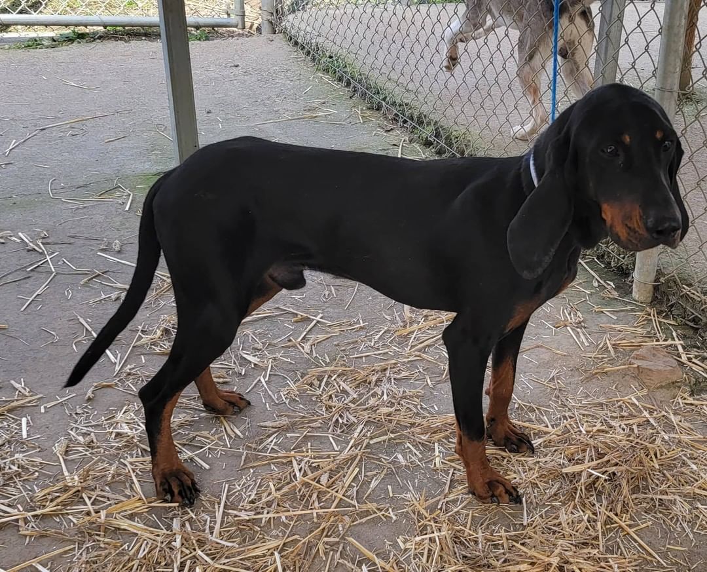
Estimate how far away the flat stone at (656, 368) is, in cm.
313.5
